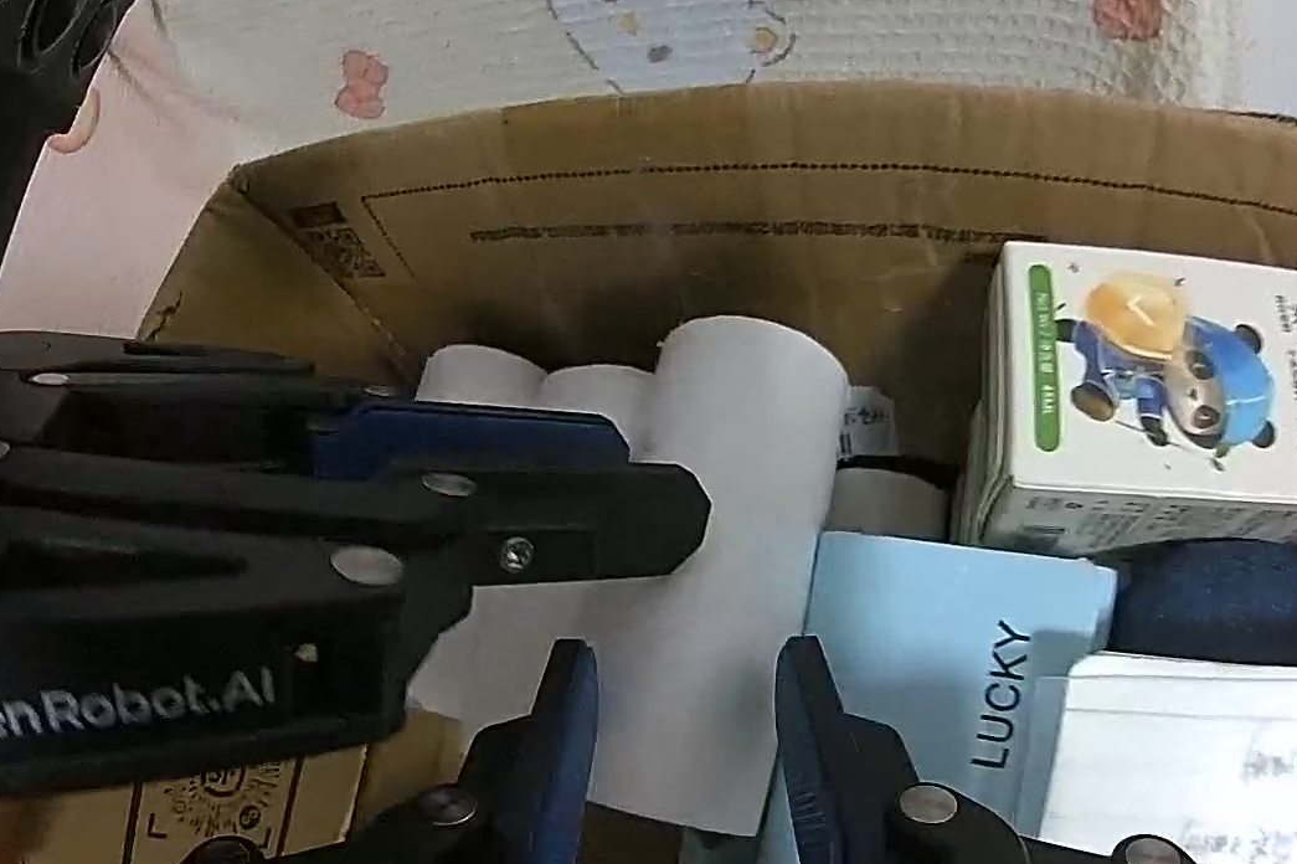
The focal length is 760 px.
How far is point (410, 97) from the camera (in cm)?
37.9
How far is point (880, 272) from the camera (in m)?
0.156
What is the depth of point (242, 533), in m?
0.069
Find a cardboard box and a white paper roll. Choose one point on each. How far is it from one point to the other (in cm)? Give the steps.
Cardboard box: pixel (562, 234), depth ≈ 17.0 cm
White paper roll: pixel (749, 396), depth ≈ 15.0 cm
Offset across the image ≈ 5.7 cm
Depth offset = 17.0 - 15.0 = 2.0 cm
Total distance = sqrt(offset across the image^2 + depth offset^2) = sqrt(5.7^2 + 2.0^2) = 6.0 cm
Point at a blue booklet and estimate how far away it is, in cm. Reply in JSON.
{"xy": [941, 642], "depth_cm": 12.2}
